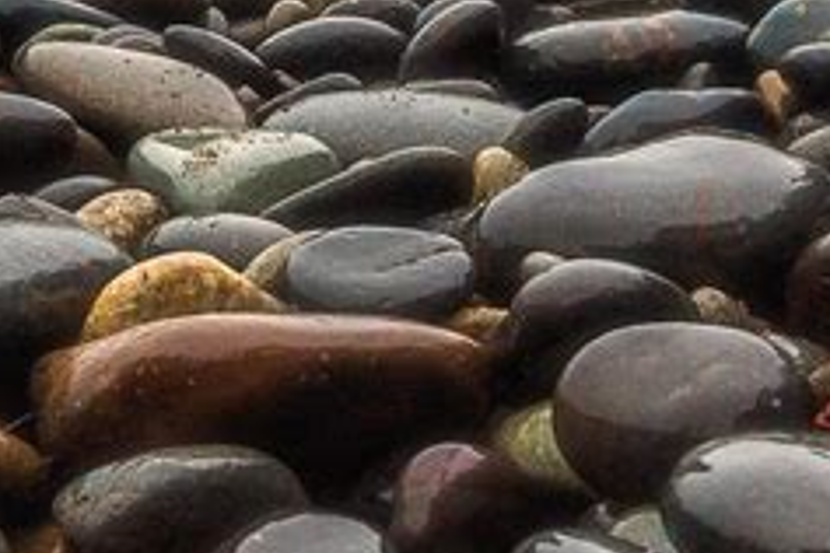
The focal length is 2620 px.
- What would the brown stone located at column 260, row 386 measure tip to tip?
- 5.0 in
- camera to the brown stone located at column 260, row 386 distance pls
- 29.4 in
